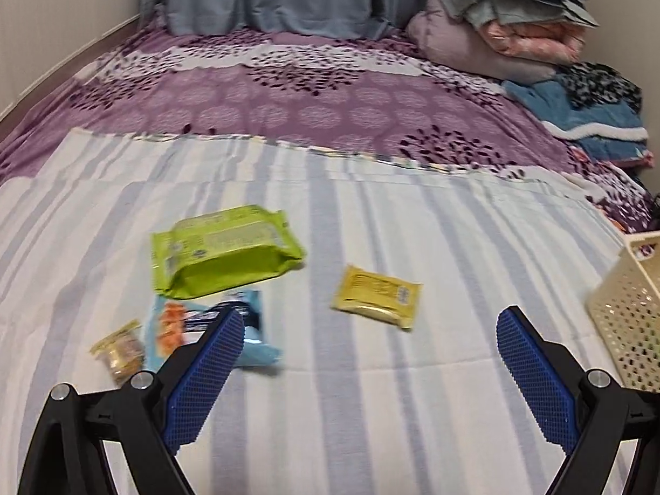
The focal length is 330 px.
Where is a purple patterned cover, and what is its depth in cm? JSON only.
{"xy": [348, 96], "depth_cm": 80.7}
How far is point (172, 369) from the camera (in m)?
0.072
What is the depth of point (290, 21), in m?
1.126
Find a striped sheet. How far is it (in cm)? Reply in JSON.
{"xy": [387, 446], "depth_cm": 20.8}
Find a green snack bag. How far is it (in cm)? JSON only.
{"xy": [207, 254], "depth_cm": 27.0}
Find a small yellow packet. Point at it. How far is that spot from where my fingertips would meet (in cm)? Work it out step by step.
Where the fingertips would meet: at (367, 306), depth: about 13.1 cm
Small yellow packet: at (381, 298), depth: about 29.9 cm
Ahead = object depth - fingertip depth = 29.9 - 13.1 = 16.8 cm
Right of the fingertips: about 1.3 cm
Down from the fingertips: about 3.7 cm
Distance = sqrt(ahead^2 + right^2 + down^2) = sqrt(16.8^2 + 1.3^2 + 3.7^2) = 17.3 cm
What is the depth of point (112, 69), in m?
0.741
